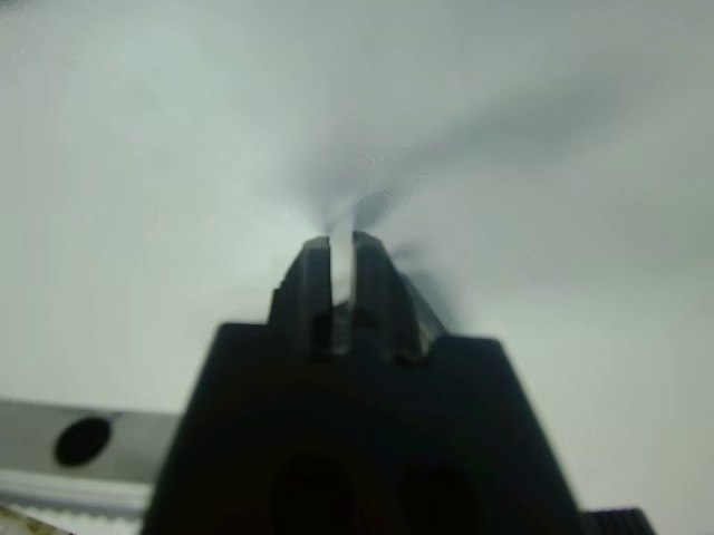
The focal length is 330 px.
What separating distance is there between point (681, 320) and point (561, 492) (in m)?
0.147

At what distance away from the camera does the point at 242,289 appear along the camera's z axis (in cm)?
14.0

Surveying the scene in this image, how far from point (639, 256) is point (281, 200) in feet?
0.420

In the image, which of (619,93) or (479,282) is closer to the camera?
(619,93)

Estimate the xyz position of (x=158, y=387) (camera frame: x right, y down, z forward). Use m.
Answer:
(-0.106, 0.070, 0.195)

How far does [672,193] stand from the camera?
0.100 meters

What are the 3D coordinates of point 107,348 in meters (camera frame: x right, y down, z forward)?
(-0.122, 0.042, 0.174)

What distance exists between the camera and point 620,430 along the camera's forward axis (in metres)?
0.186

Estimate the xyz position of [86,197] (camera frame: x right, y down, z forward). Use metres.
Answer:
(-0.089, -0.025, 0.116)

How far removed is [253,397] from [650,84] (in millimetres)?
120

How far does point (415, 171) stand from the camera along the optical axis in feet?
0.336

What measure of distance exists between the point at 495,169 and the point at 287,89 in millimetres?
66

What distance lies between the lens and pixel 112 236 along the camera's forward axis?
12.7 cm

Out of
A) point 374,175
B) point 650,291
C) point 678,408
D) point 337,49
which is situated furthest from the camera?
point 678,408

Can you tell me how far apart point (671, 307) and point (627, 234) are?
0.047m

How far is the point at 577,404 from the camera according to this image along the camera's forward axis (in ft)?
0.568

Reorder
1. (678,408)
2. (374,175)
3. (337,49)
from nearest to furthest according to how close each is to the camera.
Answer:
(337,49) → (374,175) → (678,408)

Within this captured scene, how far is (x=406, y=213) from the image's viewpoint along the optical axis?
0.368 ft

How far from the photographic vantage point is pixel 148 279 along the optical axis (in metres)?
0.140

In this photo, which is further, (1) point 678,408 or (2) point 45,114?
(1) point 678,408

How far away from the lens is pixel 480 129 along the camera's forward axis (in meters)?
0.094

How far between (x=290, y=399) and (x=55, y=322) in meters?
0.178
